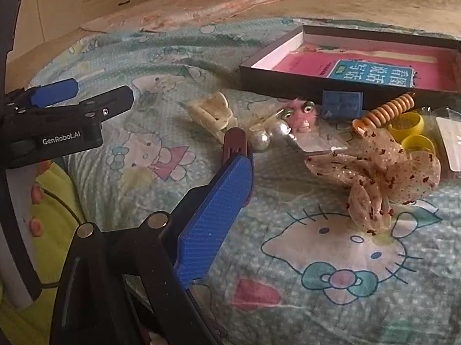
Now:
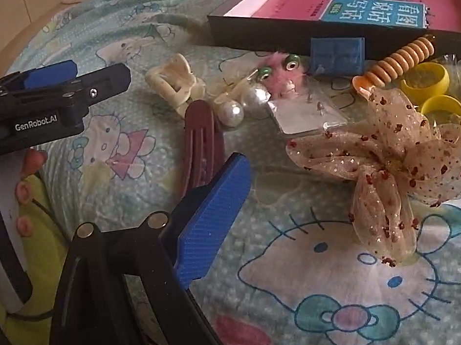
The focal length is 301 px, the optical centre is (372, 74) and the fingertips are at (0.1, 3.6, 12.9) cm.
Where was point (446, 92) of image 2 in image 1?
[420, 133]
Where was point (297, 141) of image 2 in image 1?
[312, 158]
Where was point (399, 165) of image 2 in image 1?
[382, 177]
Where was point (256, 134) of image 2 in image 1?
[279, 156]
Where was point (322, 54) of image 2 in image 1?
[330, 102]
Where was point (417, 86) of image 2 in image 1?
[400, 128]
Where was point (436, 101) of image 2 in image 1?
[412, 139]
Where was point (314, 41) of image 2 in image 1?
[325, 93]
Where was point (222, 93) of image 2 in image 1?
[255, 124]
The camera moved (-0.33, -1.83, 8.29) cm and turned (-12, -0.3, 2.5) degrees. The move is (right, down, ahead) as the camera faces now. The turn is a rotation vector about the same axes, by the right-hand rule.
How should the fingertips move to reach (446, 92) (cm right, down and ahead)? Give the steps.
Match in image 1: (420, 133)
Lens distortion: too large to triangulate
Estimated depth ≈ 21.7 cm
Right of the camera = (x − centre x) × depth / focal length = (446 − 372) × 21.7 / 301 = 5.3 cm
Down from the camera = (y − centre y) × depth / focal length = (92 − 74) × 21.7 / 301 = 1.3 cm
Offset = (right, down, depth) − fingertips = (5.3, 1.3, 21.7) − (0.1, 3.6, 12.9) = (5.2, -2.3, 8.8) cm
Is that point where the fingertips would close? no
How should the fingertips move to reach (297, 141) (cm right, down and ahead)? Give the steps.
Match in image 1: (312, 158)
Lens distortion: small
With the camera's turn undone = (312, 158) rotated by (12, 0.3, -2.5) degrees = (318, 95)
Disparity in y = 95 − 141 = -46 px
Pixels from centre = 95 − 74 = 21 px
Depth = (focal length × move down − pixels from centre × move ahead) / disparity = (301 × (-1.83) − 21 × 8.29) / (-46) = (-550.83 − 174.09) / (-46) = -724.92 / (-46) = 15.8 cm
Right of the camera ≈ -4.1 cm
Down from the camera ≈ 3.7 cm
Offset = (right, down, depth) − fingertips = (-4.1, 3.7, 15.8) − (0.1, 3.6, 12.9) = (-4.2, 0.1, 2.9) cm
Is that point where the fingertips would close? no
